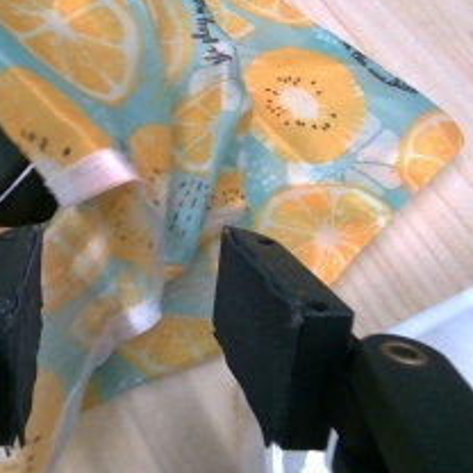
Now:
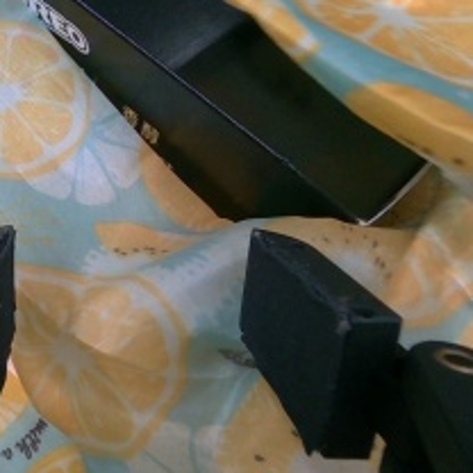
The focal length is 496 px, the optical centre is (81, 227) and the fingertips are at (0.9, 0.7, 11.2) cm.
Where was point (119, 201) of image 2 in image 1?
out of view
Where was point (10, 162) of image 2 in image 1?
out of view
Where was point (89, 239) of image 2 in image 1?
out of view
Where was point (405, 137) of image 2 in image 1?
[28, 130]
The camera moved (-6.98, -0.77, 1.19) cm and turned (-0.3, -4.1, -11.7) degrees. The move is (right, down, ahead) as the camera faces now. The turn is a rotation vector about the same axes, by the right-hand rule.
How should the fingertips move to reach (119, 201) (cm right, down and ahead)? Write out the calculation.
Match in image 1: out of view, so can't triangulate
Estimated depth ≈ 13.5 cm
Right of the camera = (x - centre x) × depth / focal length = (119 - 81) × 13.5 / 496 = 1.0 cm
Down from the camera = (y - centre y) × depth / focal length = (201 - 227) × 13.5 / 496 = -0.7 cm
Offset = (right, down, depth) - fingertips = (1.0, -0.7, 13.5) - (0.9, 0.7, 11.2) = (0.1, -1.4, 2.3) cm
Between the fingers? no
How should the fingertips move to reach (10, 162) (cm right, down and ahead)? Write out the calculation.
Match in image 1: out of view, so can't triangulate
Estimated depth ≈ 12.7 cm
Right of the camera = (x - centre x) × depth / focal length = (10 - 81) × 12.7 / 496 = -1.8 cm
Down from the camera = (y - centre y) × depth / focal length = (162 - 227) × 12.7 / 496 = -1.7 cm
Offset = (right, down, depth) - fingertips = (-1.8, -1.7, 12.7) - (0.9, 0.7, 11.2) = (-2.7, -2.4, 1.5) cm
Between the fingers? no
